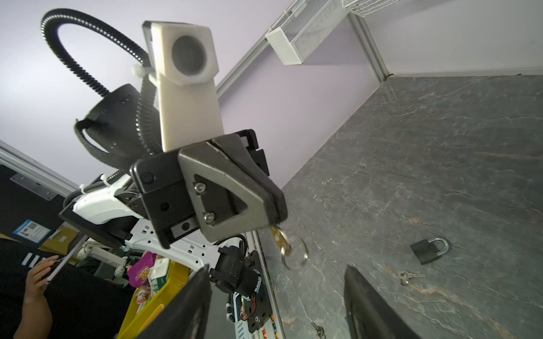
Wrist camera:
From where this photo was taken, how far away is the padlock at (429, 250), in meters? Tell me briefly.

The padlock at (429, 250) appears at a camera distance of 0.324 meters.

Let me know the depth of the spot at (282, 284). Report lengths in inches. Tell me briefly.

The range from the camera to the spot at (282, 284) is 19.7 inches.

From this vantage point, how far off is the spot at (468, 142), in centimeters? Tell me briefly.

From the viewpoint of this photo, the spot at (468, 142) is 38.7 centimeters away.

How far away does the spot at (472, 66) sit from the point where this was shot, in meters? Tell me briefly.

Along the camera's viewing axis, the spot at (472, 66) is 0.482 meters out.

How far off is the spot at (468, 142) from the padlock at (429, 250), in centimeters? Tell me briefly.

The Euclidean distance from the padlock at (429, 250) to the spot at (468, 142) measures 23.1 centimeters.

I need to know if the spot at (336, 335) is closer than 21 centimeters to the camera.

No.

